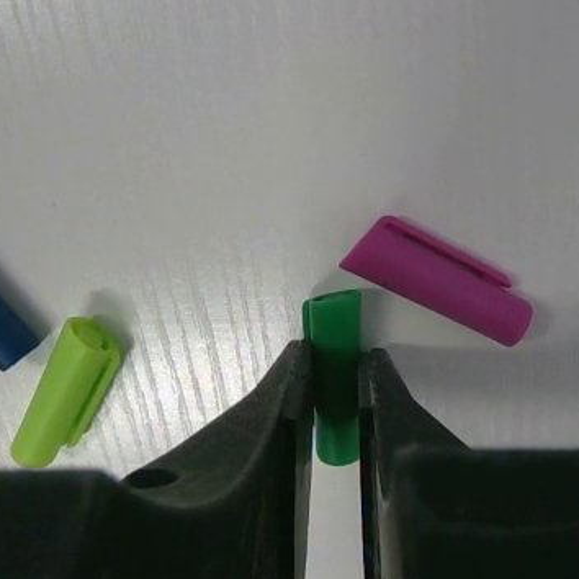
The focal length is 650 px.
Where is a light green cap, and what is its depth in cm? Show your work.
Position in the image: (87, 354)
Endpoints: (39, 384), (97, 410)
Apparent size = √((97 − 39)² + (410 − 384)²) = 64 px
True size ≈ 1.5 cm
Depth = focal length × true size ÷ apparent size = 650 × 1.5 ÷ 64 = 15.2 cm
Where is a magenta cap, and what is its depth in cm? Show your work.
Position in the image: (396, 255)
Endpoints: (362, 239), (531, 318)
Apparent size = √((531 − 362)² + (318 − 239)²) = 187 px
True size ≈ 4.0 cm
Depth = focal length × true size ÷ apparent size = 650 × 4.0 ÷ 187 = 13.9 cm
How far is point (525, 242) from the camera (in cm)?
14.0
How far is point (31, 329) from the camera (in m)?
0.156
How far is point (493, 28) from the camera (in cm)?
12.7
